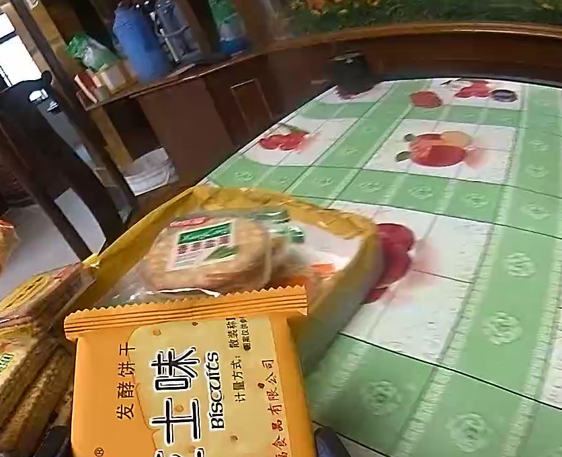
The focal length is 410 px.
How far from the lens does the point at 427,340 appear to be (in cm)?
21.6

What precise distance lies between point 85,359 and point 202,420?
40 mm

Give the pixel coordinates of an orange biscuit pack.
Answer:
[193, 453]

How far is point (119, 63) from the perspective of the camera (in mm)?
1764

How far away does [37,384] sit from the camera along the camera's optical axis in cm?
21.1

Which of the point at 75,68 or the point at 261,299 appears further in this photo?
the point at 75,68

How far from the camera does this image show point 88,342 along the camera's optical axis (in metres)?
0.109

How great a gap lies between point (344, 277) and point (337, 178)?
0.187m

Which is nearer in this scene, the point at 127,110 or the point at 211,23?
the point at 211,23

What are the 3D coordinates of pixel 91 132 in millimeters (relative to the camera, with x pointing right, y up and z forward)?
(-547, 311, 1138)

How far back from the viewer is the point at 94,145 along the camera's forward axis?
1.142 meters

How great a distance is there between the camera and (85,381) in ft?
0.327

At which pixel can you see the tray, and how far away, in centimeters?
(355, 258), 23.3 centimeters

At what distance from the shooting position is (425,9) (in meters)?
1.071

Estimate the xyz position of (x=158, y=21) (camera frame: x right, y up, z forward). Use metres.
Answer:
(-0.450, 0.898, 1.541)

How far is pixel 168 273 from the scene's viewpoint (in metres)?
0.210

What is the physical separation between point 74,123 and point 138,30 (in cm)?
67.5

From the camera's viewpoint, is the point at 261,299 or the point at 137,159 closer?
the point at 261,299

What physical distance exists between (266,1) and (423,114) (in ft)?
3.683
